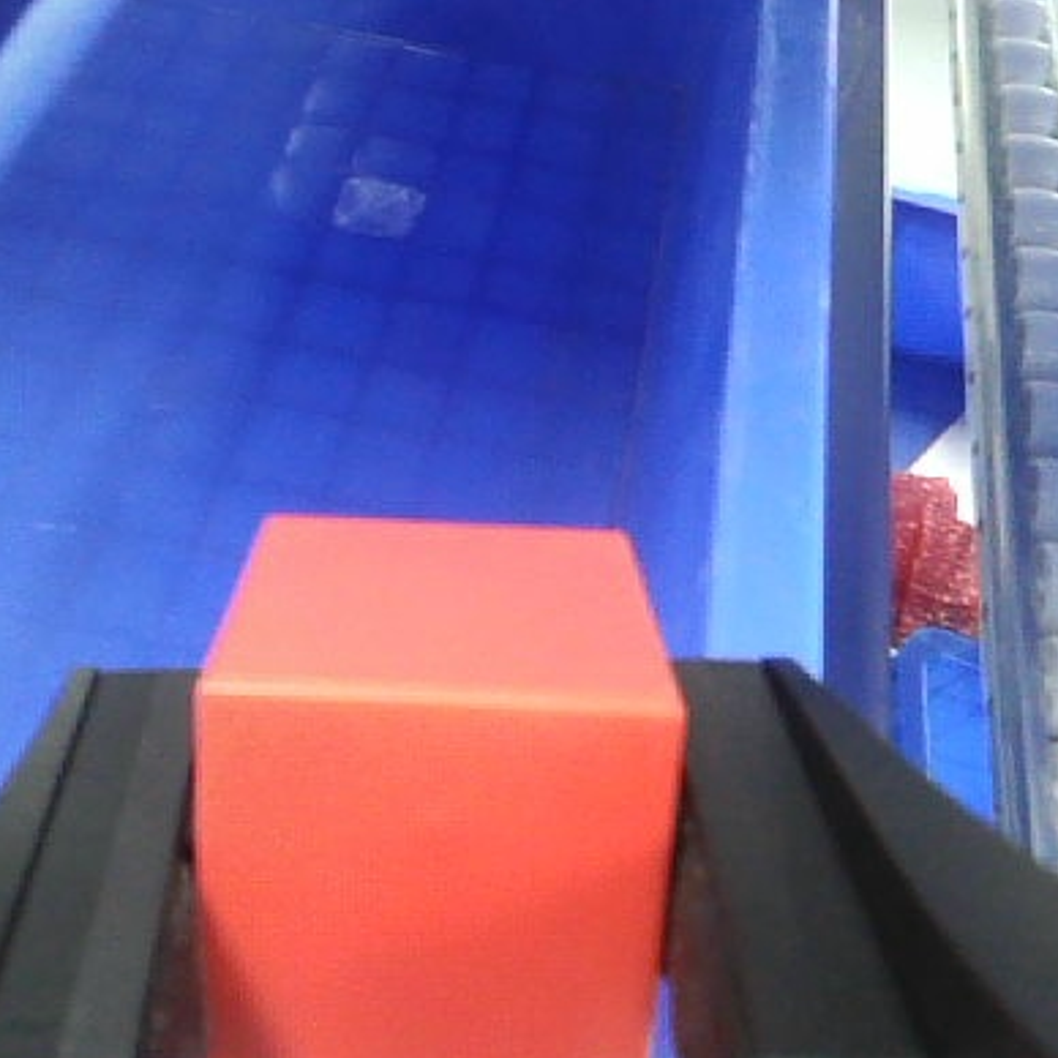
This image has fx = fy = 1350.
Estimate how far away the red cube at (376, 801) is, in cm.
9.2
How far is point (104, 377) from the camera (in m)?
0.453
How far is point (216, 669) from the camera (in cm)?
9.1
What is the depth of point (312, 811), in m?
0.092
